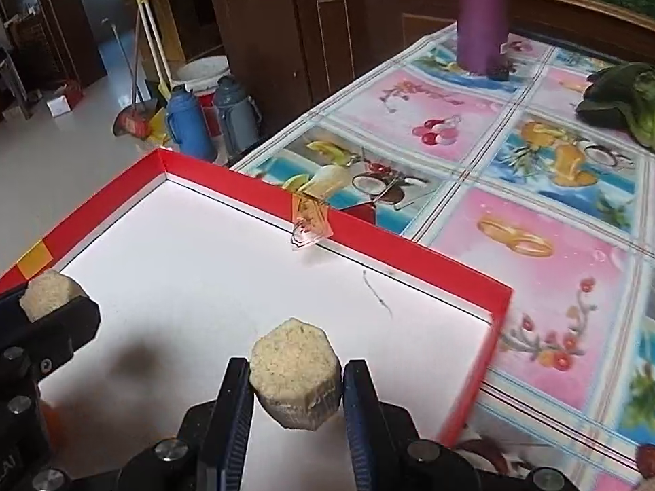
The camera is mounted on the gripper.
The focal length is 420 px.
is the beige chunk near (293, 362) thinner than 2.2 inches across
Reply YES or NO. YES
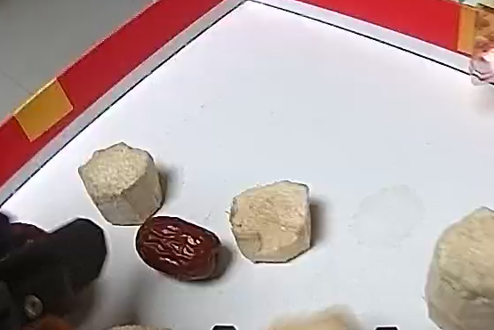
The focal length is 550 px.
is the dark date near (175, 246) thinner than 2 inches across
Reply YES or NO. YES
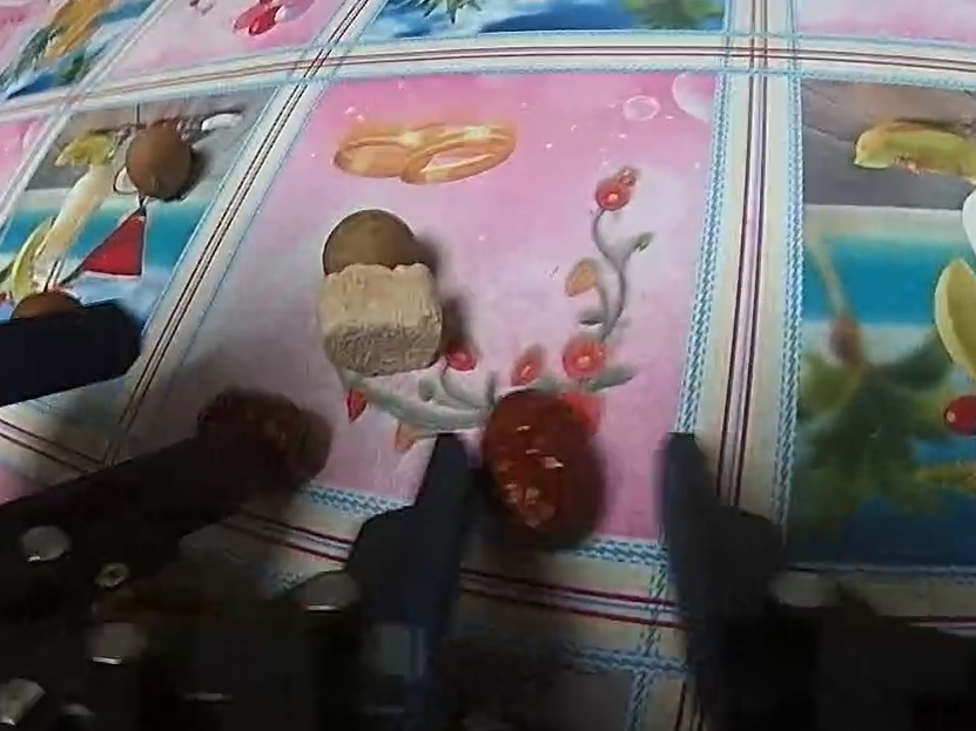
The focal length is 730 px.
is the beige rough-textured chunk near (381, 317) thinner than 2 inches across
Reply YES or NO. YES
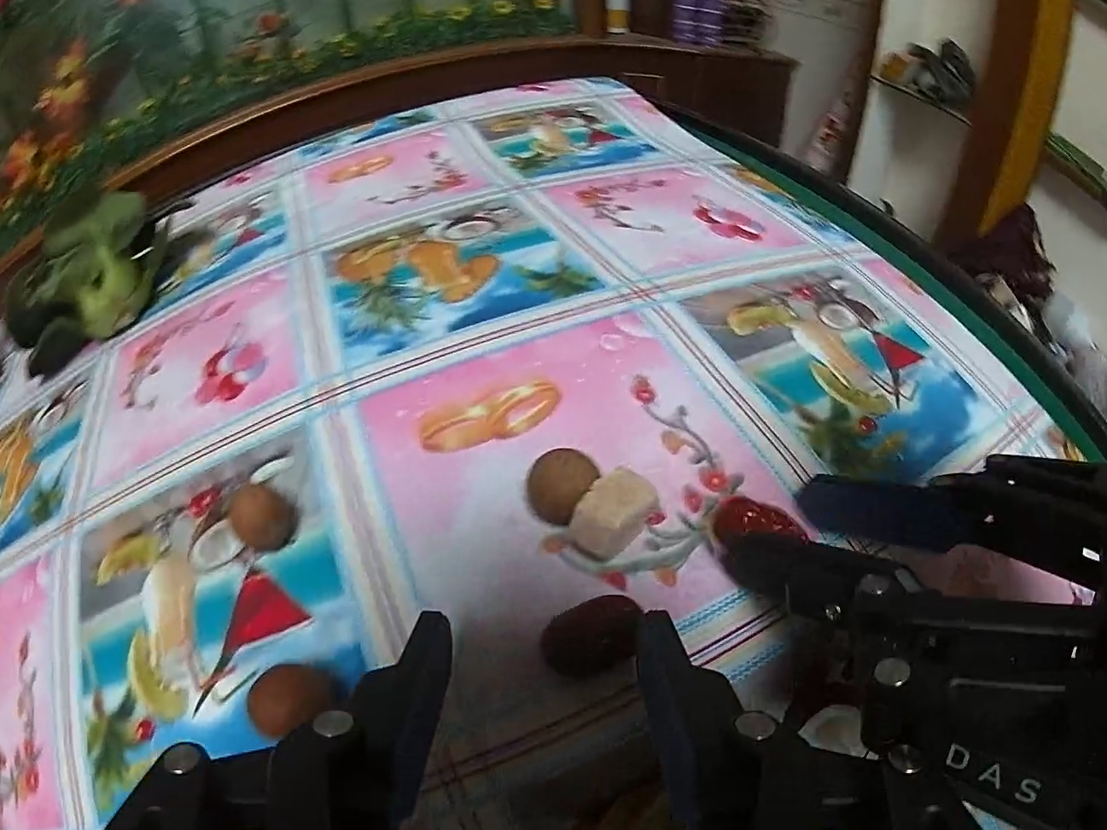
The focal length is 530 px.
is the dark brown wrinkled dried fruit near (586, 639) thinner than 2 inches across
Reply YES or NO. YES
